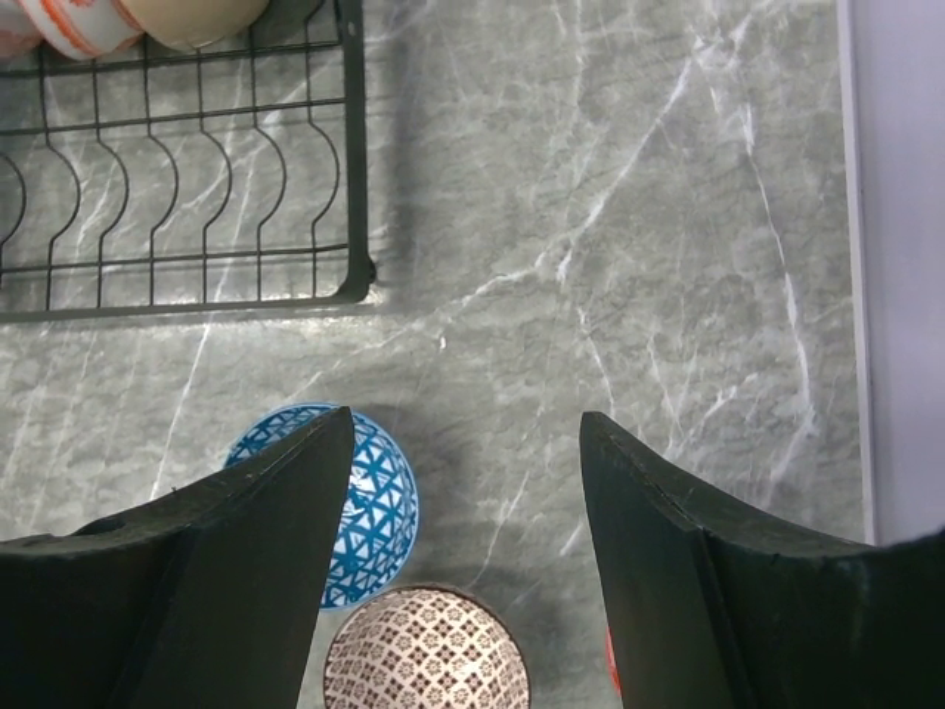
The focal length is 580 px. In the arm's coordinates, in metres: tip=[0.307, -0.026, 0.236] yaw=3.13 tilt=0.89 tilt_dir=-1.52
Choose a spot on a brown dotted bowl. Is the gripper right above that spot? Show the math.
Brown dotted bowl: at (418, 649)
Going straight down, the gripper lands at: (509, 384)
Error right in the picture: about -0.050 m
Error up in the picture: about -0.151 m
Picture right, in the arm's axes = (cos(yaw), sin(yaw)) = (cos(3.13), sin(3.13)) = (-1.000, 0.012)
Picture up, in the arm's axes = (-sin(yaw), cos(yaw)) = (-0.012, -1.000)
Move = error right * picture right + error up * picture up = -0.050 * (-1.000, 0.012) + (-0.151) * (-0.012, -1.000) = (0.052, 0.150) m
Target = tip + move = (0.307, -0.026) + (0.052, 0.150) = (0.359, 0.124) m
Distance to move = sqrt(0.052^2 + 0.150^2) = 0.159 m
Lined up (within 0.02 m)? 0.159 >= 0.02, so no
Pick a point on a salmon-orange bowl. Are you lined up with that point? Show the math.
Salmon-orange bowl: at (83, 28)
Going straight down, the gripper lands at: (509, 384)
Error right in the picture: about -0.230 m
Error up in the picture: about 0.199 m
Picture right, in the arm's axes = (cos(yaw), sin(yaw)) = (cos(3.13), sin(3.13)) = (-1.000, 0.012)
Picture up, in the arm's axes = (-sin(yaw), cos(yaw)) = (-0.012, -1.000)
Move = error right * picture right + error up * picture up = -0.230 * (-1.000, 0.012) + 0.199 * (-0.012, -1.000) = (0.228, -0.202) m
Target = tip + move = (0.307, -0.026) + (0.228, -0.202) = (0.535, -0.228) m
Distance to move = sqrt(0.228^2 + (-0.202)^2) = 0.305 m
Lined up (within 0.02 m)? 0.305 >= 0.02, so no
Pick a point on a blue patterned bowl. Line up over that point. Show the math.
Blue patterned bowl: at (375, 539)
Going straight down, the gripper lands at: (509, 384)
Error right in the picture: about -0.083 m
Error up in the picture: about -0.096 m
Picture right, in the arm's axes = (cos(yaw), sin(yaw)) = (cos(3.13), sin(3.13)) = (-1.000, 0.012)
Picture up, in the arm's axes = (-sin(yaw), cos(yaw)) = (-0.012, -1.000)
Move = error right * picture right + error up * picture up = -0.083 * (-1.000, 0.012) + (-0.096) * (-0.012, -1.000) = (0.084, 0.095) m
Target = tip + move = (0.307, -0.026) + (0.084, 0.095) = (0.391, 0.069) m
Distance to move = sqrt(0.084^2 + 0.095^2) = 0.127 m
Lined up to begin with (within 0.02 m)? 0.127 >= 0.02, so no
